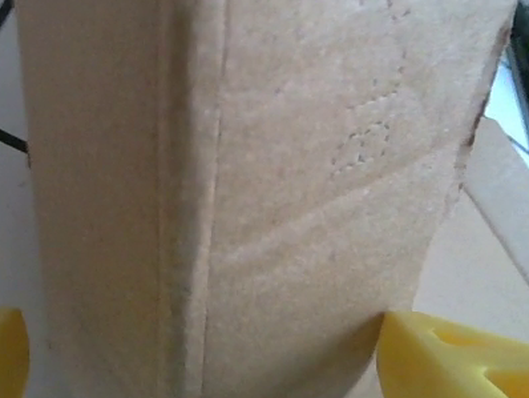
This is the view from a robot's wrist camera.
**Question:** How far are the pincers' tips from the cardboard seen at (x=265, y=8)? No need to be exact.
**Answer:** ~6 centimetres

